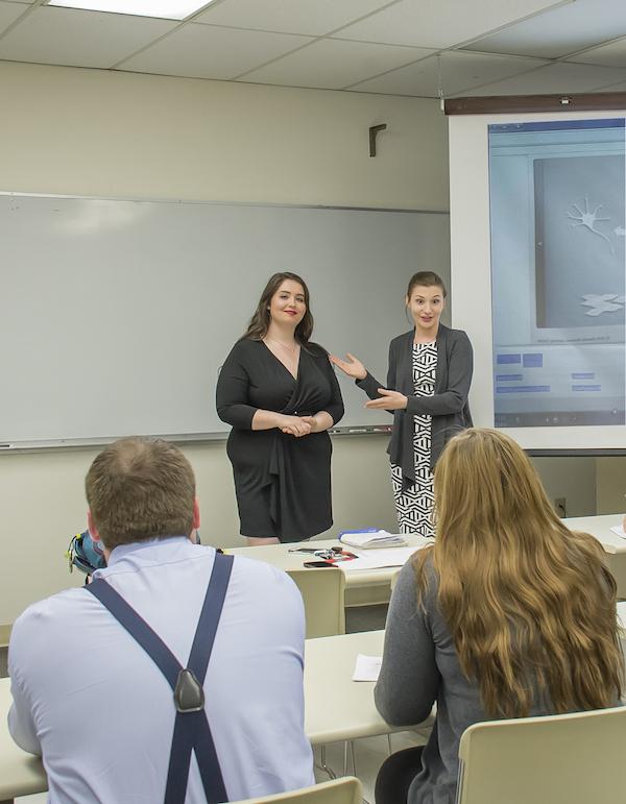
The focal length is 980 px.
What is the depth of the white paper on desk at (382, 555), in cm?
343.4
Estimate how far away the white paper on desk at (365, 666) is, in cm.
229.7
